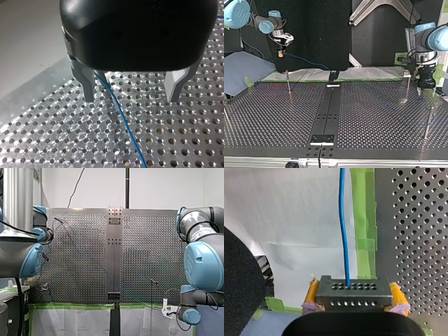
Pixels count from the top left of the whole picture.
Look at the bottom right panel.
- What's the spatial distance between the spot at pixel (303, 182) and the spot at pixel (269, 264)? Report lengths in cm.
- 27.4 cm.
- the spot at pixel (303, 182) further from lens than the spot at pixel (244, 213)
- No.
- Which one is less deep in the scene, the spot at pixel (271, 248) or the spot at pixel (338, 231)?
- The spot at pixel (338, 231).
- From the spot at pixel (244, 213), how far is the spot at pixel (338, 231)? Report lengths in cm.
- 23.7 cm.
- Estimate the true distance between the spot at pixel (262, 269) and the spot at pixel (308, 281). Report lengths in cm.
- 15.4 cm.
